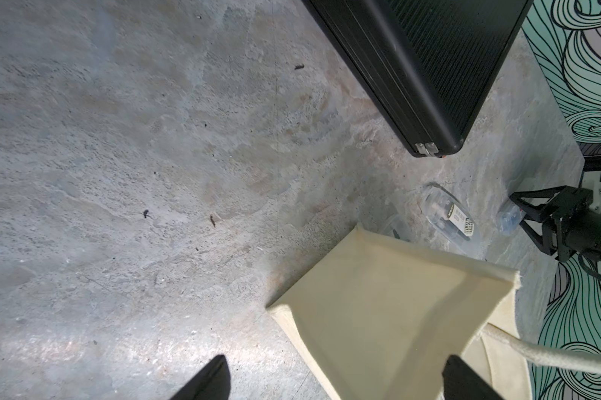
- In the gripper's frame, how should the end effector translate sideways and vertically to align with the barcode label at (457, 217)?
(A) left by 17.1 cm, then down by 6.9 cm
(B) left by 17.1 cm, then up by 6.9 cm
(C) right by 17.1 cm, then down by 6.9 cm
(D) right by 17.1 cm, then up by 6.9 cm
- (C)
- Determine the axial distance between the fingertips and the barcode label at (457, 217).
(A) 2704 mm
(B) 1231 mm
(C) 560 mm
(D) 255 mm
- (D)
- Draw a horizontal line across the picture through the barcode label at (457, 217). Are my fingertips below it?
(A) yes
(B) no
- (A)
